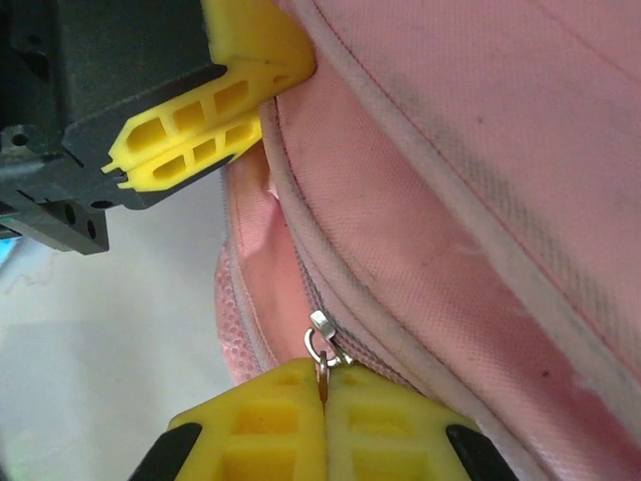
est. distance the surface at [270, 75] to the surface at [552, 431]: 10 cm
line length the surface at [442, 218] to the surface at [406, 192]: 1 cm
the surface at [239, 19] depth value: 9 cm
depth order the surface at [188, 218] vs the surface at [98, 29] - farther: the surface at [188, 218]
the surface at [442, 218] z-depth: 8 cm
